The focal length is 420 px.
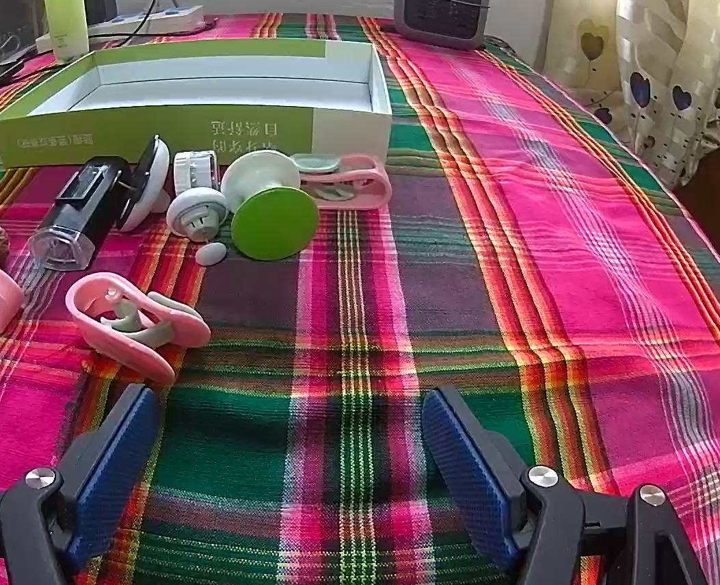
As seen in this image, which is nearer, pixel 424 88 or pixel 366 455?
pixel 366 455

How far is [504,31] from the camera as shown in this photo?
0.65 m

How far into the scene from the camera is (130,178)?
17.2 cm

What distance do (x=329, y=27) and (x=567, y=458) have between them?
1.806 feet

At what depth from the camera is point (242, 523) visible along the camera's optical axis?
9.5cm

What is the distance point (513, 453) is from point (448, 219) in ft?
0.44

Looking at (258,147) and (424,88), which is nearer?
(258,147)

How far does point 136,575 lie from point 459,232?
0.596 ft

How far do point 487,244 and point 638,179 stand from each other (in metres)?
0.20

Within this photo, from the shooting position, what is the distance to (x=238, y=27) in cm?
45.9

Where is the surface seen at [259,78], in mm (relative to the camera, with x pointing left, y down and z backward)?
(75, -173, -301)

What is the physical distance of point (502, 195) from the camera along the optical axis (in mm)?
218

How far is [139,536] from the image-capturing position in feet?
0.28

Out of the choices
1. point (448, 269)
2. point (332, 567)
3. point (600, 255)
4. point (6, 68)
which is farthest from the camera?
point (6, 68)

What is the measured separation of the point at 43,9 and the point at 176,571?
2.950 feet

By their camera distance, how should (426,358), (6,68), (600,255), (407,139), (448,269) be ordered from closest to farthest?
(426,358) < (448,269) < (600,255) < (407,139) < (6,68)

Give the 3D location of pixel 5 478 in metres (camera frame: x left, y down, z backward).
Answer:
(0.104, 0.059, -0.084)

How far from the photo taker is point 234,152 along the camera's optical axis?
7.91 inches

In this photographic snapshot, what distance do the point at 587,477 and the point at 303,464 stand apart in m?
0.09

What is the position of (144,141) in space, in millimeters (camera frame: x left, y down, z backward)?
(111, -80, -191)

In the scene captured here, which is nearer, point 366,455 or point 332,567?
point 332,567

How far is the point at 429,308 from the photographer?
0.513 feet

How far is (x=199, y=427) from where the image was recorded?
111 mm
